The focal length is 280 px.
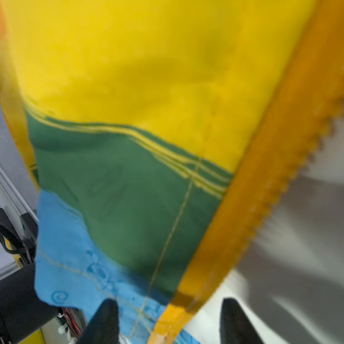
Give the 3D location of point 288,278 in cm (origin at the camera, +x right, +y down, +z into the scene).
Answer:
(3.3, 2.8, 8.4)

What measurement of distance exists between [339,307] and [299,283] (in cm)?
1.0

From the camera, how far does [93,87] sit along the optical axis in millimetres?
65

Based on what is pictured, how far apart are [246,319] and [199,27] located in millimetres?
70

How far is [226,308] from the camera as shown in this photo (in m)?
0.09

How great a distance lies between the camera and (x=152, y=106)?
6.0cm

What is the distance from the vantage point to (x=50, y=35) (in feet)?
0.21

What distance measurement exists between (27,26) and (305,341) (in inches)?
4.45

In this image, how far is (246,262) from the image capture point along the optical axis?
9.5cm

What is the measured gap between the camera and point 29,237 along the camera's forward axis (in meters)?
0.37

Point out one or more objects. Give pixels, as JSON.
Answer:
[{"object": "toothed orange zipper strip", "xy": [284, 128]}]

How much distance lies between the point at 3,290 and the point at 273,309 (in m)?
0.30

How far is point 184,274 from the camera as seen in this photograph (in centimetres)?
9.1

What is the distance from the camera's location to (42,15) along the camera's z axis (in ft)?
0.21

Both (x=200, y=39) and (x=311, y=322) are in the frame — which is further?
(x=311, y=322)

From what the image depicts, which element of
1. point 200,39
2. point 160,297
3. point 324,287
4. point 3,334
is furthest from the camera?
point 3,334

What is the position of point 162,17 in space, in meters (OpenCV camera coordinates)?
(-0.002, -0.025, 0.048)

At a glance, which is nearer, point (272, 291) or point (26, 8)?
point (26, 8)
